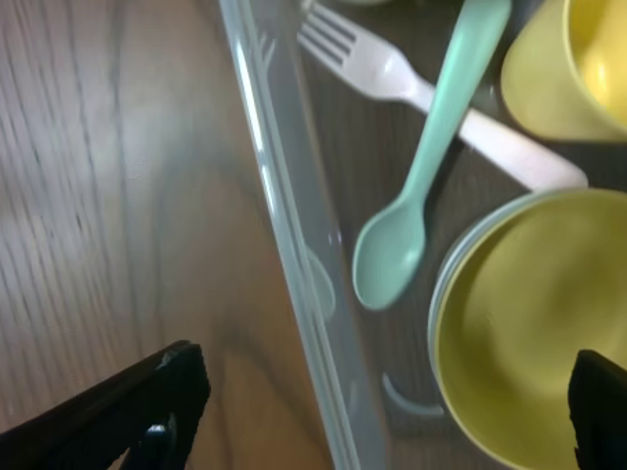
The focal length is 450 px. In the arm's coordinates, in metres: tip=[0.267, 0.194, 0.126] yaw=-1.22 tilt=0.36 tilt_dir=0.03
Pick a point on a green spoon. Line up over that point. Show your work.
Green spoon: pixel (390, 248)
Spot straight below the gripper: (350, 264)
Gap right in the picture ≈ 0.020 m
Gap up in the picture ≈ 0.009 m
Picture right, in the arm's axes = (cos(yaw), sin(yaw)) = (cos(-1.22), sin(-1.22)) = (0.344, -0.939)
Picture up, in the arm's axes = (-sin(yaw), cos(yaw)) = (0.939, 0.344)
Move = gap right × picture right + gap up × picture up = 0.020 × (0.344, -0.939) + 0.009 × (0.939, 0.344) = (0.015, -0.016) m
Target = tip + move = (0.267, 0.194) + (0.015, -0.016) = (0.282, 0.178) m
Length of the move = √(0.015² + (-0.016)²) = 0.022 m
Lined up before the move (within 0.02 m)? 0.022 ≥ 0.02, so no
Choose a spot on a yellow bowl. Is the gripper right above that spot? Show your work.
Yellow bowl: pixel (576, 274)
Spot straight below the gripper: (350, 264)
Gap right in the picture ≈ 0.110 m
Gap up in the picture ≈ -0.002 m
Picture right, in the arm's axes = (cos(yaw), sin(yaw)) = (cos(-1.22), sin(-1.22)) = (0.344, -0.939)
Picture up, in the arm's axes = (-sin(yaw), cos(yaw)) = (0.939, 0.344)
Move = gap right × picture right + gap up × picture up = 0.110 × (0.344, -0.939) + (-0.002) × (0.939, 0.344) = (0.036, -0.104) m
Target = tip + move = (0.267, 0.194) + (0.036, -0.104) = (0.303, 0.090) m
Length of the move = √(0.036² + (-0.104)²) = 0.110 m
Lined up (within 0.02 m)? 0.110 ≥ 0.02, so no
